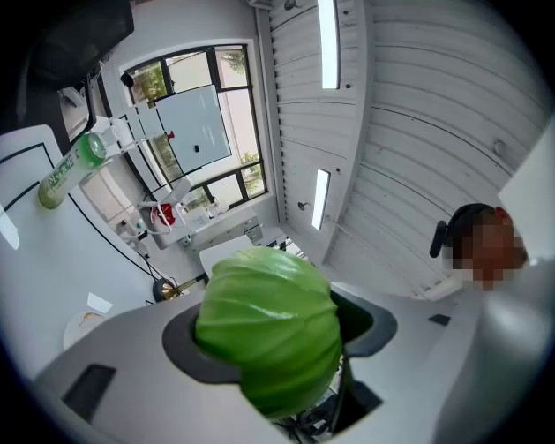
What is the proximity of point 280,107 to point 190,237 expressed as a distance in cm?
343.9

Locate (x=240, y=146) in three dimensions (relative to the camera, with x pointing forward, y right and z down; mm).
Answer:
(2708, -837, -1697)

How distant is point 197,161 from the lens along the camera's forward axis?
185.8cm

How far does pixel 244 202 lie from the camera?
3.609 meters

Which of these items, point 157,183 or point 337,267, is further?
point 337,267

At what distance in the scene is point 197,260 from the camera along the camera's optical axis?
111.28 inches

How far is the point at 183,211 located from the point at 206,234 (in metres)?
0.726

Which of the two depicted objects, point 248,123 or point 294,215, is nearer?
point 248,123

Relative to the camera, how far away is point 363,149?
1386mm

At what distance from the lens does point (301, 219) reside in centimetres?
365.2

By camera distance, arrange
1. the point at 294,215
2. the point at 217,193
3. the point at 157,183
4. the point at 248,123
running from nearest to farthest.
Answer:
the point at 157,183 → the point at 248,123 → the point at 217,193 → the point at 294,215

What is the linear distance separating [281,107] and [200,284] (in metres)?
4.052

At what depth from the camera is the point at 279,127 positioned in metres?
2.497

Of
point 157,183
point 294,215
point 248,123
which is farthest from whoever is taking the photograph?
point 294,215

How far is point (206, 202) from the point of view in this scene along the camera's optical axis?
3.023 metres

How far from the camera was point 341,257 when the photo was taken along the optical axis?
2.827 meters

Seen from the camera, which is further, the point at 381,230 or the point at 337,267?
the point at 337,267

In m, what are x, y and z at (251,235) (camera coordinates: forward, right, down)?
(3.445, -0.697, 0.350)

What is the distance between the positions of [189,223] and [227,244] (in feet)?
7.991

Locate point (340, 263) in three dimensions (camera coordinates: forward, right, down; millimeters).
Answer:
(2988, 1526, 1014)

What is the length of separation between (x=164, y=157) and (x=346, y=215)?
354.3cm

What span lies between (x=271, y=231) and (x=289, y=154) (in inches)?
107.25

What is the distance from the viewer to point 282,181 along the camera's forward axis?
3497 millimetres
